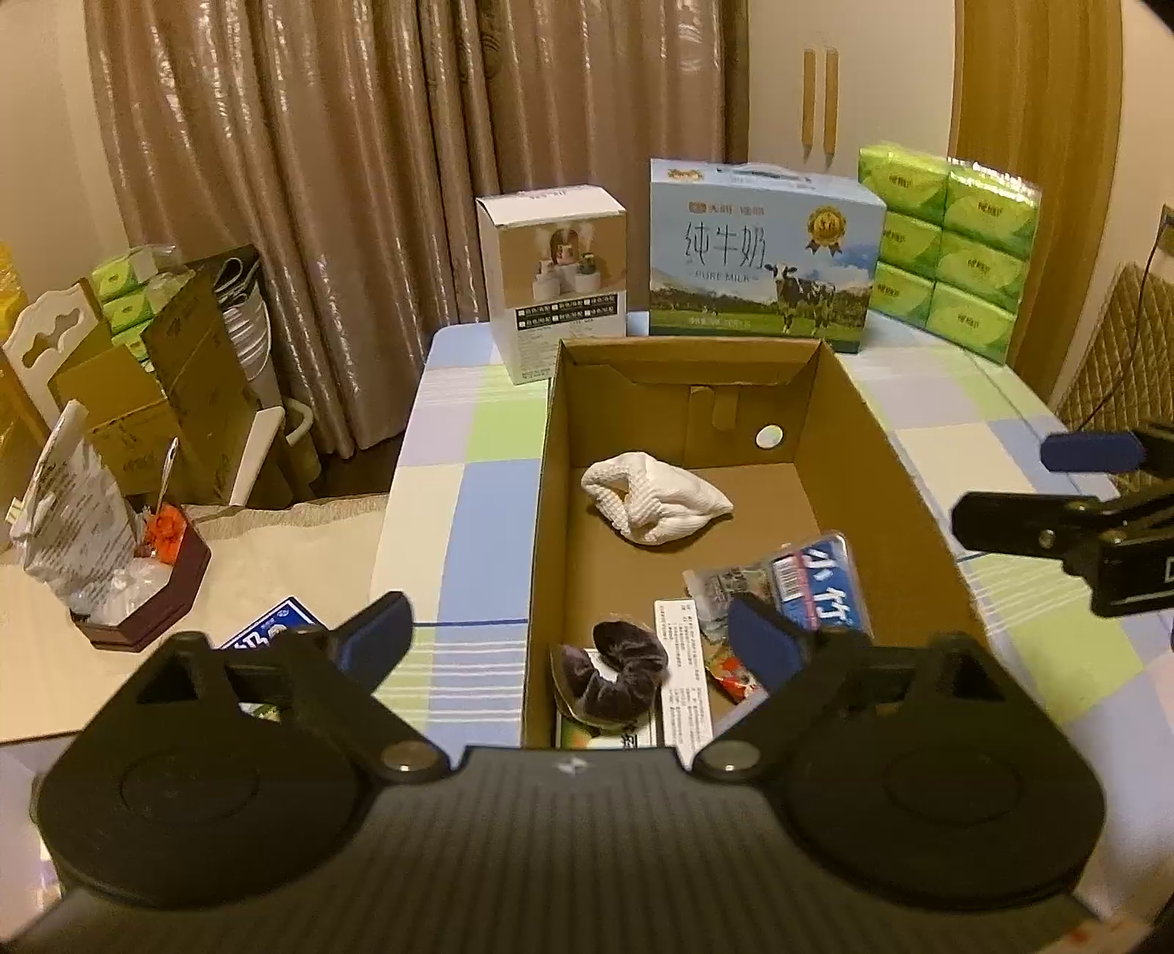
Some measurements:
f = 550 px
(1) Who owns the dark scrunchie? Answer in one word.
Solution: Unknown
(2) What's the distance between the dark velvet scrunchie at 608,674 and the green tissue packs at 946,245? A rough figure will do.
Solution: 70 cm
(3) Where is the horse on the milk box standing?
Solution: The animal on the milk box is a cow, not a horse, and it stands on grass.
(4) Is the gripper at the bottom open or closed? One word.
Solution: Open
